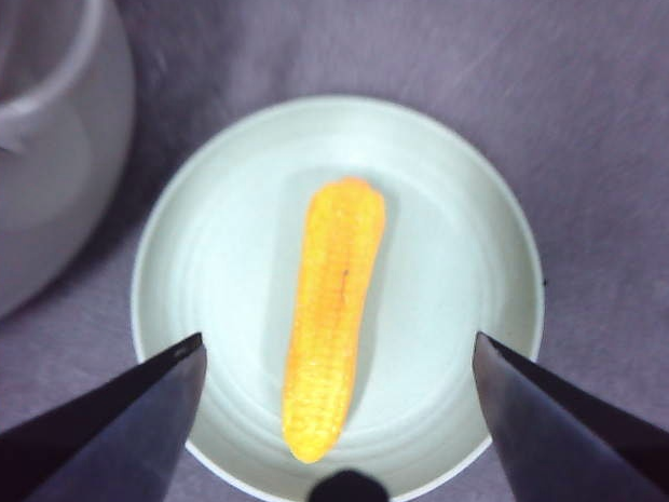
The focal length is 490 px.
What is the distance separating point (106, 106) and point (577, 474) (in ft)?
0.727

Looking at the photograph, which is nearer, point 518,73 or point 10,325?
point 10,325

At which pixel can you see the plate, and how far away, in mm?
[462,220], 260 mm

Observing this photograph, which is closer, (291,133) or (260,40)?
(291,133)

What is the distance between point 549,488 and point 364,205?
154mm

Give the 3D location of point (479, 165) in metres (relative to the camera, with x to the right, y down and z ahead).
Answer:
(0.074, -0.044, 0.249)

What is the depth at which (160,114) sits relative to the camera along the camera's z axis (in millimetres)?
283

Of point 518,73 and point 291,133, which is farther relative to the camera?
point 518,73

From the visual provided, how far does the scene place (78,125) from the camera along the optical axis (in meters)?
0.202

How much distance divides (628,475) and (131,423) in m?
0.084

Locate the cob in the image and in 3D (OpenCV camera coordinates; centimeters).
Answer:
(333, 317), at (0.0, 3.1, 22.1)

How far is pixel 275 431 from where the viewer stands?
0.248 m

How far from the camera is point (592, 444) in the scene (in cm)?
8.1

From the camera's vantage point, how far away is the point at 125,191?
27.6 centimetres

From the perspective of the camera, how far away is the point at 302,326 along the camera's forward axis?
22.3cm

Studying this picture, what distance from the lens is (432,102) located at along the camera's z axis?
0.282 meters

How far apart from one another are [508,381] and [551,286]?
0.171 metres

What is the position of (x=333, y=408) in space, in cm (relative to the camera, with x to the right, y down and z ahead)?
(0.0, 7.1, 21.8)

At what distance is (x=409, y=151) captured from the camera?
26.1cm
